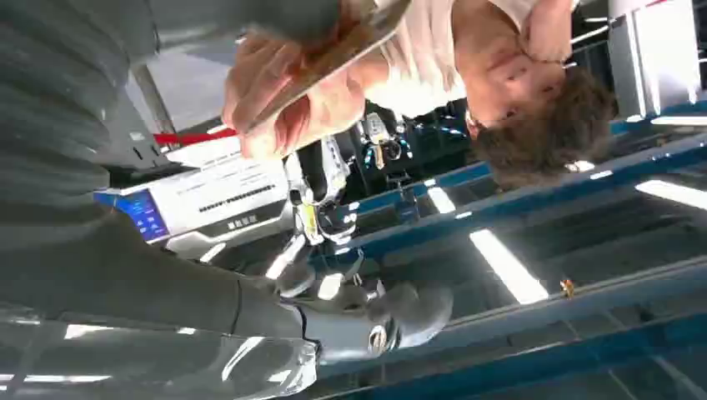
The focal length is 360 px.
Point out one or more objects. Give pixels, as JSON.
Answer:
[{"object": "card", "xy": [353, 37]}]

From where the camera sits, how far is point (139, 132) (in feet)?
4.009
